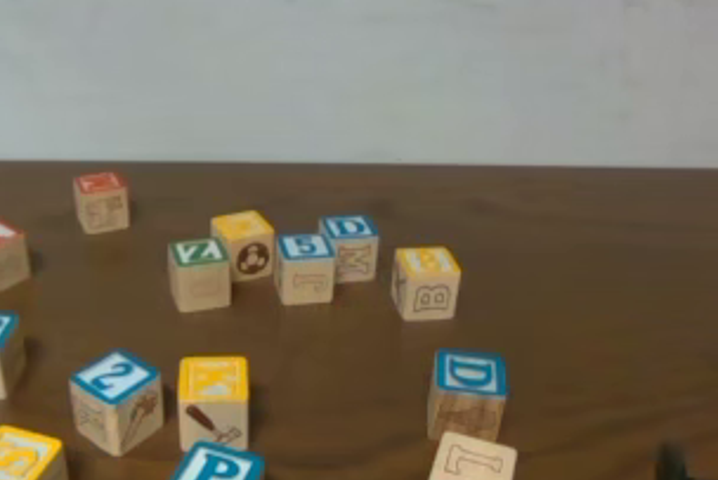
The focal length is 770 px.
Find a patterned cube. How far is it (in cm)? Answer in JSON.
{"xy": [114, 388], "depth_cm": 33.3}
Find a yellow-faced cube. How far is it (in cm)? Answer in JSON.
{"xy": [423, 280], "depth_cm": 42.5}
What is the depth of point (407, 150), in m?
0.626
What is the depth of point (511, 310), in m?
0.452
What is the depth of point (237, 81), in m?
0.594
